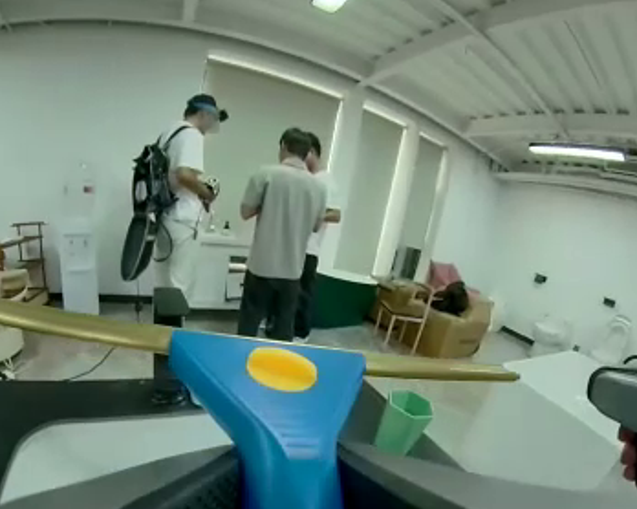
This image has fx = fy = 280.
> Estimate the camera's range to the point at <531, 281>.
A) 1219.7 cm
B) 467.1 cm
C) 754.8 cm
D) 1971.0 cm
B
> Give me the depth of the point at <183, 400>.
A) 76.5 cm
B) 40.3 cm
B
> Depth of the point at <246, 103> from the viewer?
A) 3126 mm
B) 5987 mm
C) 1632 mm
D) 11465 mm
A
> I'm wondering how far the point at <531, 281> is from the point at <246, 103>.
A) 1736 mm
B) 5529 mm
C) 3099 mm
B
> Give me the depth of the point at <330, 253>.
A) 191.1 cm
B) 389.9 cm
B
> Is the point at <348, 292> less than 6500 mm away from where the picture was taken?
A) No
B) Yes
B
